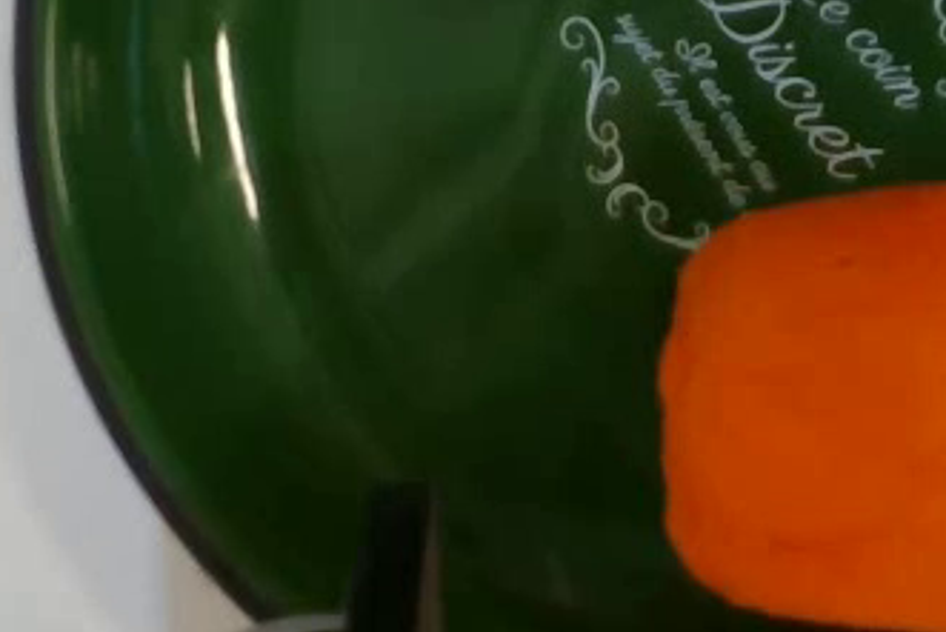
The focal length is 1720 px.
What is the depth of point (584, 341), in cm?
26.8
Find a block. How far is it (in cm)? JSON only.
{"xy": [873, 404], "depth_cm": 20.9}
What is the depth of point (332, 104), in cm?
27.6
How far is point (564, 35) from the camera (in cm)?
27.3
